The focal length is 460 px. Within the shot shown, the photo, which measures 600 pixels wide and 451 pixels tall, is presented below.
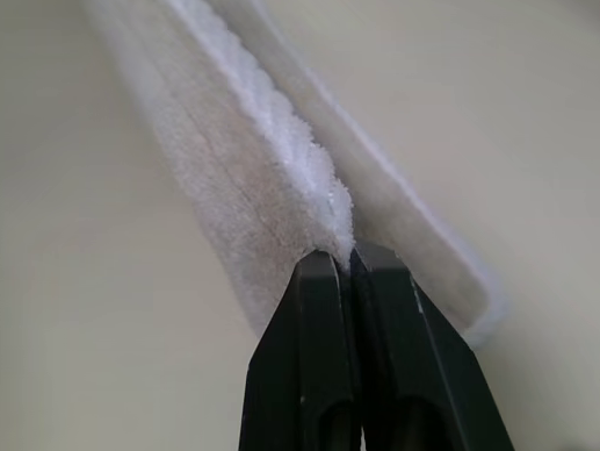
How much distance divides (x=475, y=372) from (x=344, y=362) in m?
0.018

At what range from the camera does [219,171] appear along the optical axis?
12.3 cm

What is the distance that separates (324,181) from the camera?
9.5 centimetres

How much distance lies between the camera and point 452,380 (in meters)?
0.060

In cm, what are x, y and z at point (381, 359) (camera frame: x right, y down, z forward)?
(1.1, 1.9, 6.3)

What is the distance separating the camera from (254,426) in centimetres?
5.8

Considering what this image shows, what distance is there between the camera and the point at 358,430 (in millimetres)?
62

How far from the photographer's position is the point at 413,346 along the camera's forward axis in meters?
0.063

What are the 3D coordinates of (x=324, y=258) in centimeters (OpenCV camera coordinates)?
(0.4, 0.6, 8.3)

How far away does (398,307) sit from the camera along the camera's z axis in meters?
0.068

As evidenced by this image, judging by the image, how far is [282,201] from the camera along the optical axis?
0.332 ft

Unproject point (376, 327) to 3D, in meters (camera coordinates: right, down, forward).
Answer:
(0.011, 0.015, 0.067)

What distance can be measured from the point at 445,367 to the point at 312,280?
25 mm

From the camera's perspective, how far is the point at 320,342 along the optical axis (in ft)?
0.210
